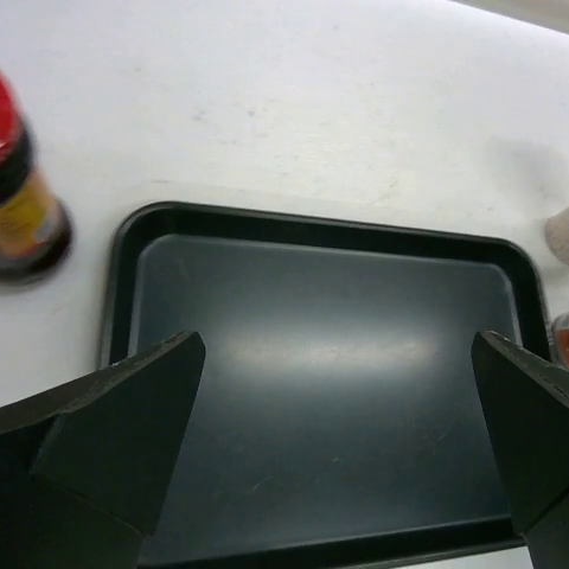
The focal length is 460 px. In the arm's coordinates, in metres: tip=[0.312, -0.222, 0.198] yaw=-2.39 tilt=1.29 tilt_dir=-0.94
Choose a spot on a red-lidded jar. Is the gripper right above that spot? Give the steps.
Red-lidded jar: pixel (25, 228)
Spot straight below the gripper: (241, 412)
Error right in the picture ≈ -0.129 m
Error up in the picture ≈ 0.079 m
Picture right, in the arm's axes = (cos(yaw), sin(yaw)) = (cos(-2.39), sin(-2.39)) = (-0.731, -0.683)
Picture up, in the arm's axes = (-sin(yaw), cos(yaw)) = (0.683, -0.731)
Move = error right × picture right + error up × picture up = -0.129 × (-0.731, -0.683) + 0.079 × (0.683, -0.731) = (0.148, 0.030) m
New position = tip + move = (0.312, -0.222) + (0.148, 0.030) = (0.460, -0.192) m
Distance to move = √(0.148² + 0.030²) = 0.151 m
Lined up (within 0.02 m)? 0.151 ≥ 0.02, so no
